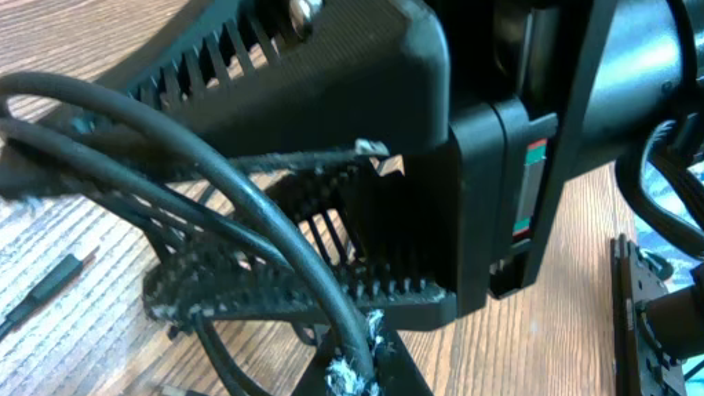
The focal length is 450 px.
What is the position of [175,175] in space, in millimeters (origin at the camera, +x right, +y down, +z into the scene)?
(-28, -4, 73)

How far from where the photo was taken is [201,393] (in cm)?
24.1

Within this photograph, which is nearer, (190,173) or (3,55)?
(190,173)

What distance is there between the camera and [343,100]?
0.064 m

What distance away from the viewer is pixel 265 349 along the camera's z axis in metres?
0.272

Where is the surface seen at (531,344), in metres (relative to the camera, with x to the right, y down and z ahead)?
(0.161, 0.131, 0.398)

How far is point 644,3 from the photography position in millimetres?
88

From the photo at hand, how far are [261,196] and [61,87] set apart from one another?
36 millimetres

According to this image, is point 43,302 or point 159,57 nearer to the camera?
point 159,57

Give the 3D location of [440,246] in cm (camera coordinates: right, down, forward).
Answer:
(2.1, 1.2, 10.8)

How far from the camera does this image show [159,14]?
0.371 m

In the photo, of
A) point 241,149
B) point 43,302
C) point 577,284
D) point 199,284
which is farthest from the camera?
point 577,284

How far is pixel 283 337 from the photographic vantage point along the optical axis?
28.2 cm

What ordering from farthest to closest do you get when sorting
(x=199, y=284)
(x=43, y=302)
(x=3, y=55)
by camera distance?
1. (x=3, y=55)
2. (x=43, y=302)
3. (x=199, y=284)

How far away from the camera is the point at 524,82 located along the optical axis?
2.93 inches

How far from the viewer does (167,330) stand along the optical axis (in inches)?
9.78

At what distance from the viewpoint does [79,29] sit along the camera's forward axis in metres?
0.321

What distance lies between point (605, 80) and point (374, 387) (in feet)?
0.242

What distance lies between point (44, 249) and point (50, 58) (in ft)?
0.452

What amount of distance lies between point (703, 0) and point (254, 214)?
0.100m

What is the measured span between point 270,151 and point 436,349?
0.998 ft
